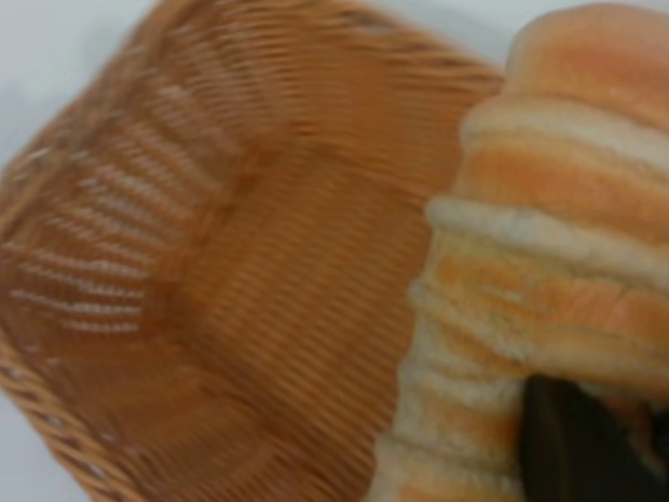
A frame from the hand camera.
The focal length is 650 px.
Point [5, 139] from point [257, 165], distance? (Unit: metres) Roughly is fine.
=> approx 0.17 m
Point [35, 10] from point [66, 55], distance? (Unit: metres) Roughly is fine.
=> approx 0.05 m
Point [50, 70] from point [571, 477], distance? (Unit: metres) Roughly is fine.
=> approx 0.40 m
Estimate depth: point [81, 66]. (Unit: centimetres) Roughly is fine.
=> It's 40 cm away.
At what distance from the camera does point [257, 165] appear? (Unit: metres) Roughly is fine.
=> Around 0.34 m.
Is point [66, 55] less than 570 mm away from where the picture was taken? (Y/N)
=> Y.
